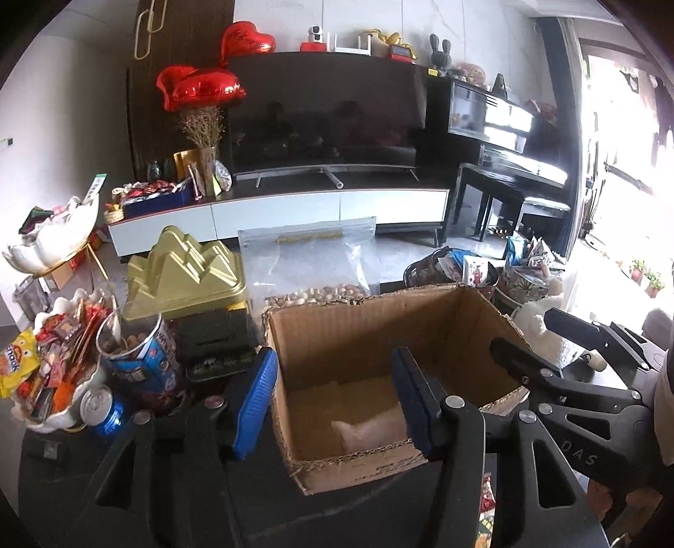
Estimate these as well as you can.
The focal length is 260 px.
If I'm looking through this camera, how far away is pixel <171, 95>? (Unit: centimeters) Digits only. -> 88.0
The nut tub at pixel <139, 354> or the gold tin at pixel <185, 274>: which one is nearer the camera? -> nut tub
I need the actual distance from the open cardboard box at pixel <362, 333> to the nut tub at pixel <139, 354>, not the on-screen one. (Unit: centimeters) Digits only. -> 24.5
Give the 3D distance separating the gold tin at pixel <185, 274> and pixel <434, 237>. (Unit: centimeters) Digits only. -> 154.6
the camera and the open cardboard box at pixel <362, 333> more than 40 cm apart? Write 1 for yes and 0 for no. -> 0
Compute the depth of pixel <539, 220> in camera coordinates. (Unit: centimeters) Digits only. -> 169.9
